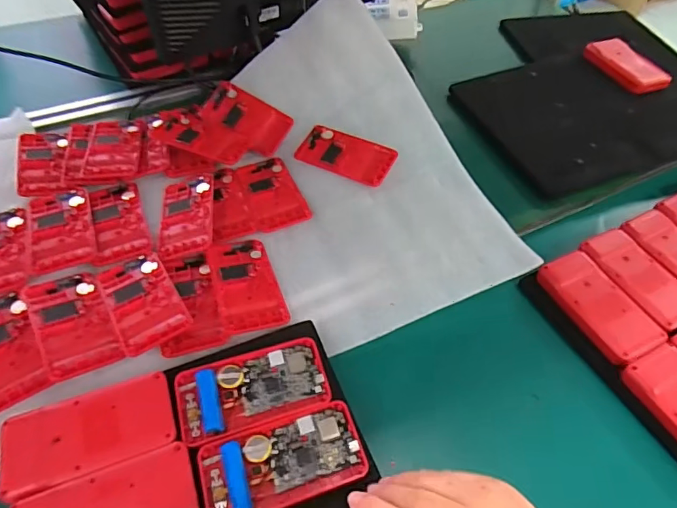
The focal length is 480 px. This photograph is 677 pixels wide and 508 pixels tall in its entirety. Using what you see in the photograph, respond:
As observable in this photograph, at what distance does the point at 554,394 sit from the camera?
439 millimetres

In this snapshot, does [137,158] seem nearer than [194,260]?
No

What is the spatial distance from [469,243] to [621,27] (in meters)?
0.56

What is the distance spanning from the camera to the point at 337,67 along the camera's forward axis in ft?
1.93

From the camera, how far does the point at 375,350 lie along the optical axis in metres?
0.45

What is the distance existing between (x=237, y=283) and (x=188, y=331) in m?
0.07

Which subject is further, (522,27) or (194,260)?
(522,27)

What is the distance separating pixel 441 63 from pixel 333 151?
0.32 metres

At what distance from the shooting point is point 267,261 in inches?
20.11

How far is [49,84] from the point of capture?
44.78 inches

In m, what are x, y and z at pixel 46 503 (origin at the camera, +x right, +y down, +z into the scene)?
(-0.204, 0.173, 0.343)

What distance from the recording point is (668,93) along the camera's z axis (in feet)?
2.17

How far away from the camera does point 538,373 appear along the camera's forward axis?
44.8 centimetres

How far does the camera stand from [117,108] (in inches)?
27.22

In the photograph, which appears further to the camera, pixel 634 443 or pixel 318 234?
pixel 318 234

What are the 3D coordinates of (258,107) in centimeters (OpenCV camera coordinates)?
(-10.5, -19.4, 63.4)

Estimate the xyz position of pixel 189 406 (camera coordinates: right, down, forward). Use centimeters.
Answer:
(-12.2, 12.4, 39.8)

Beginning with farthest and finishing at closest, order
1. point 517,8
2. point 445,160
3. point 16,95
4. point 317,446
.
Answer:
1. point 16,95
2. point 517,8
3. point 445,160
4. point 317,446

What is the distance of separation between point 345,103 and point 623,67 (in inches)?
16.55

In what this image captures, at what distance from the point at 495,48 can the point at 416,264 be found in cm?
49.2

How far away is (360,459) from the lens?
0.38 metres

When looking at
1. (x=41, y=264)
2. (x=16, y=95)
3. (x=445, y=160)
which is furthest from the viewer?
(x=16, y=95)

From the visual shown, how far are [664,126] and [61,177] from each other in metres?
0.76
